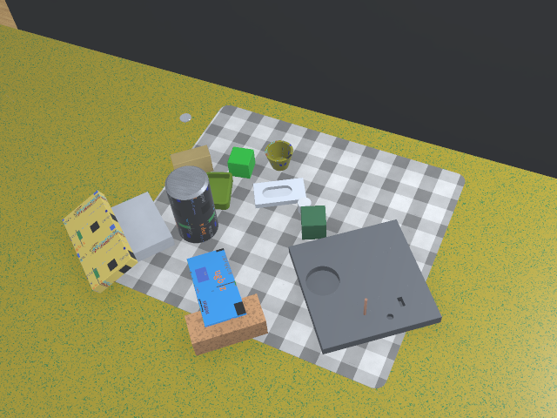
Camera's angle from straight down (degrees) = 37
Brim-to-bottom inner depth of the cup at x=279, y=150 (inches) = 1.2
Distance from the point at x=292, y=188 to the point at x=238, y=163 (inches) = 4.0
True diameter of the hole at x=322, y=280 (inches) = 2.0
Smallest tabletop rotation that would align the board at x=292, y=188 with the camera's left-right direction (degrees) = 6
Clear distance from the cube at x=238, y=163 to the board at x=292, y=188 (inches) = 0.7
